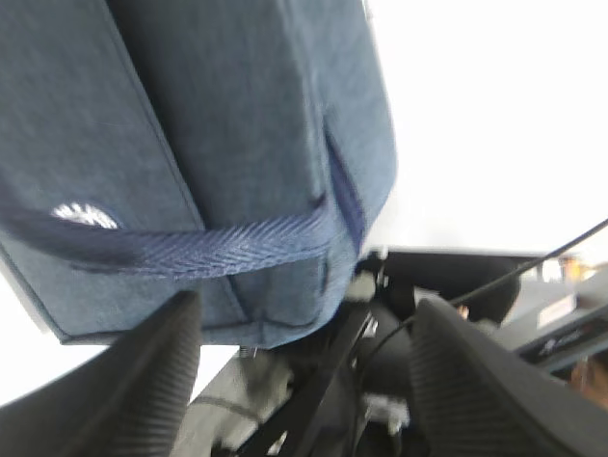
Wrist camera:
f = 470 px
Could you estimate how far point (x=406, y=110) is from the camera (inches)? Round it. 30 in
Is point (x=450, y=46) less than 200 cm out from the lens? yep
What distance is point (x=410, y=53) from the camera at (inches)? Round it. 29 in
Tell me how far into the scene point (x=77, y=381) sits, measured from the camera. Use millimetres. 76 mm
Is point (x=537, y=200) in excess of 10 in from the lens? yep
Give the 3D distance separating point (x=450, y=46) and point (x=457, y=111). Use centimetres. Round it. 10 cm
